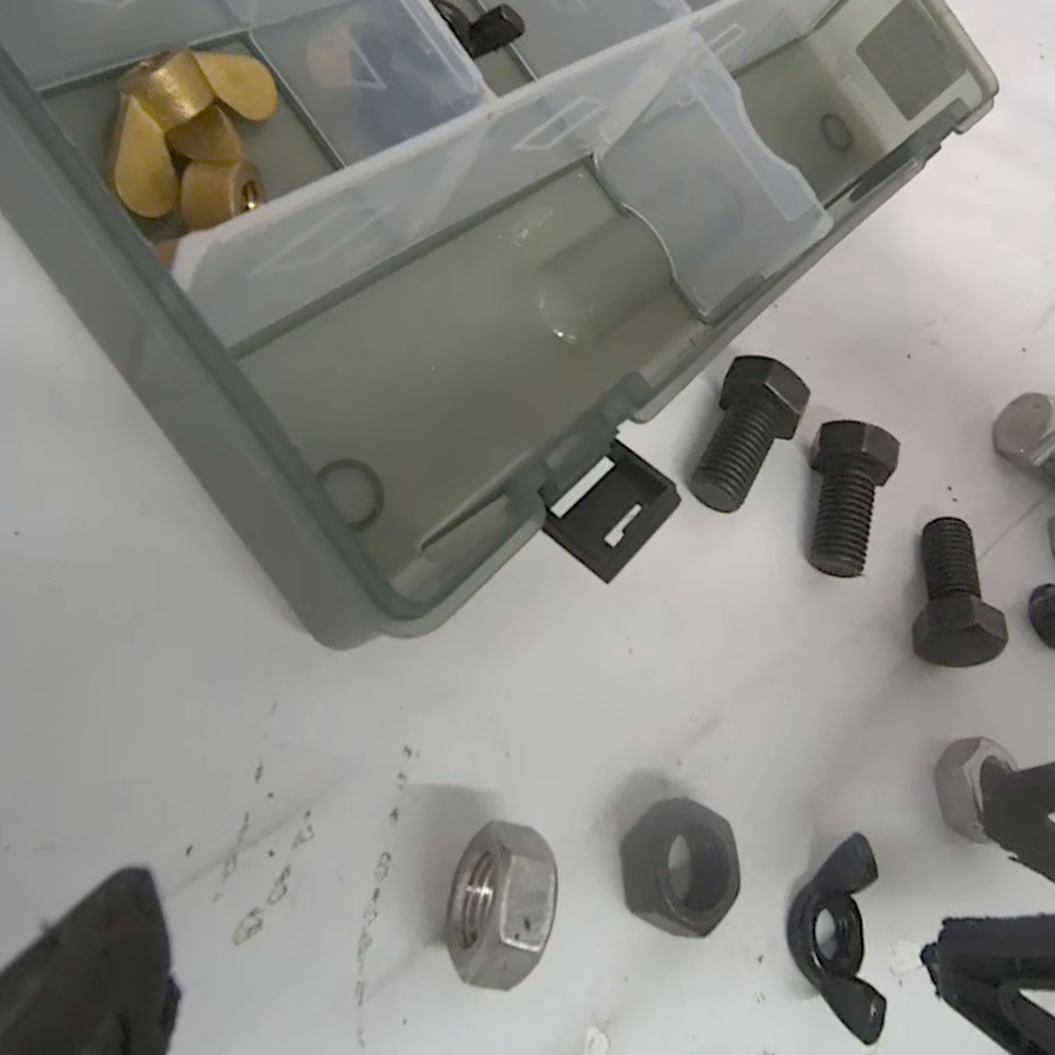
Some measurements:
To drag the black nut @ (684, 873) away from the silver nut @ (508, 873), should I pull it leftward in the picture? no
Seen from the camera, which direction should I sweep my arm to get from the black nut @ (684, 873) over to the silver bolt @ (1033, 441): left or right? right
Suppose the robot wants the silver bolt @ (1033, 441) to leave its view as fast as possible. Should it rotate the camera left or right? left
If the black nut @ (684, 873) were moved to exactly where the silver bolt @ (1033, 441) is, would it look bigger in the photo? no
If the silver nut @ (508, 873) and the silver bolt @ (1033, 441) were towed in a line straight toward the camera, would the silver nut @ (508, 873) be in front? yes
